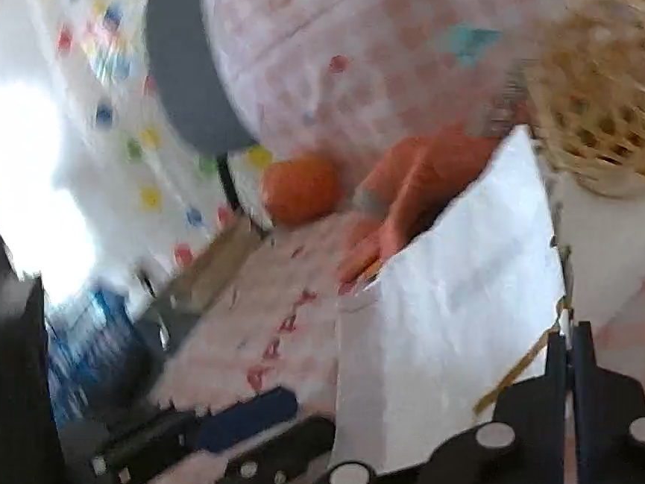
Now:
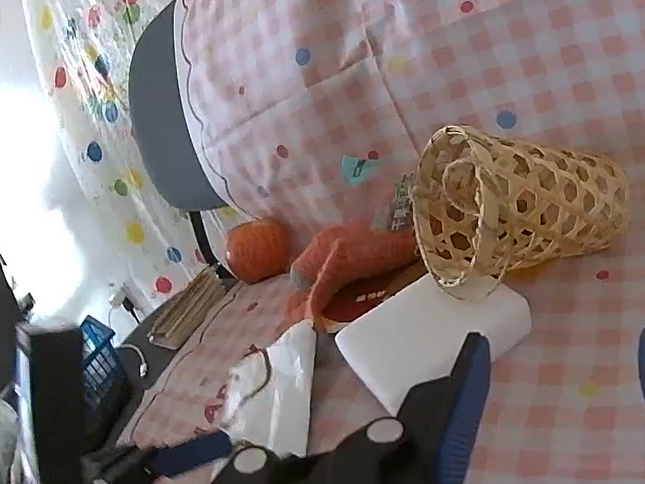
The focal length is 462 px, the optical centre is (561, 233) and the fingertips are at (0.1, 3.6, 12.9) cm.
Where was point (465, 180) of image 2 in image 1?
[630, 44]
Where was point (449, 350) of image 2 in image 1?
[608, 257]
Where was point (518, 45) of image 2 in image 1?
out of view
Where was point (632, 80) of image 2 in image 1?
out of view
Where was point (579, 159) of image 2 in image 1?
out of view
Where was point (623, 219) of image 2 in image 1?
out of view
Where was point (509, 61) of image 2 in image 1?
out of view
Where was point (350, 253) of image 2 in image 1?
[438, 165]
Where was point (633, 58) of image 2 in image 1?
out of view
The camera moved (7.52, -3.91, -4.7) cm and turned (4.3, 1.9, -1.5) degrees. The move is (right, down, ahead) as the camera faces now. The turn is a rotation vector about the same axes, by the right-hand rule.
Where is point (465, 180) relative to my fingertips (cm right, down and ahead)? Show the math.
In image 1: (630, 44)
Lens distortion: noticeable, but triangulation still works here
Without the rotation = (630, 44) rotated by (-4.3, -1.9, 1.5) degrees = (617, 86)
Parallax in x = 617 − 465 = 152 px
Pixels from centre = 617 − 561 = 56 px
Depth = (focal length × move right − pixels from centre × move ahead) / parallax = (462 × 7.52 − 56 × (-4.7)) / 152 = (3474.24 − (-263.2)) / 152 = 3737.44 / 152 = 24.6 cm
Right of the camera = (x − centre x) × depth / focal length = (465 − 561) × 24.6 / 462 = -5.1 cm
Down from the camera = (y − centre y) × depth / focal length = (180 − 233) × 24.6 / 462 = -2.8 cm
From the fingertips = (right, down, depth) − fingertips = (-5.1, -2.8, 24.6) − (0.1, 3.6, 12.9) = (-5.2, -6.4, 11.7) cm
Between the fingers? no
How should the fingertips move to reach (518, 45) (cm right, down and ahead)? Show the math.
In image 1: out of view, so can't triangulate
Depth by eye ≈ 31.6 cm
Right of the camera ≈ -3.2 cm
Down from the camera ≈ -13.7 cm
From the fingertips = (right, down, depth) − fingertips = (-3.2, -13.7, 31.6) − (0.1, 3.6, 12.9) = (-3.3, -17.3, 18.7) cm
Between the fingers? no
